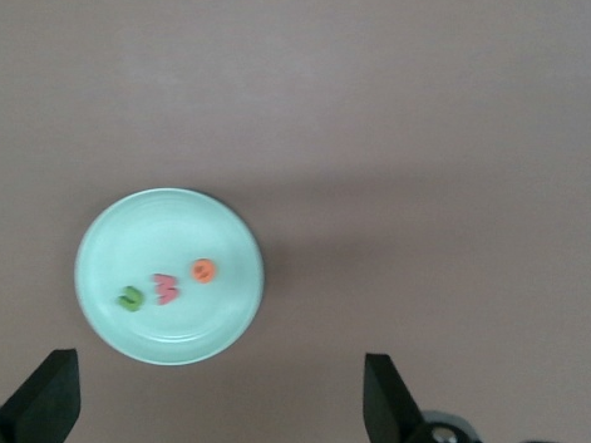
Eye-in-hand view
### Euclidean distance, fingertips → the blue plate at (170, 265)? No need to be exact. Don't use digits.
three hundred ninety-two millimetres

